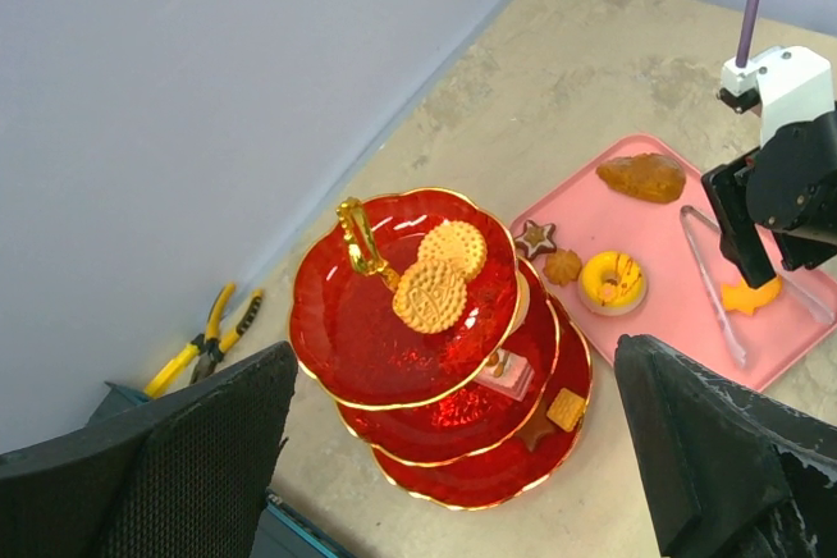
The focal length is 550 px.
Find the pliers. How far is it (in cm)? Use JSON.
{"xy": [207, 347], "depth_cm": 66.3}
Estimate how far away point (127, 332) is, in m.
0.626
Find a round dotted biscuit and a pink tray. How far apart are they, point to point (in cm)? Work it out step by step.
Round dotted biscuit: at (430, 292), depth ≈ 35.0 cm
Pink tray: at (607, 222), depth ≈ 62.4 cm
Gap in the image plane ≈ 18.0 cm
Depth gap = 62.4 - 35.0 = 27.4 cm
Total distance = √(gap in the image plane² + depth gap²) = √(18.0² + 27.4²) = 32.8 cm
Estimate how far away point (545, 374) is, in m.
0.426
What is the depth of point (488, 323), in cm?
34.7
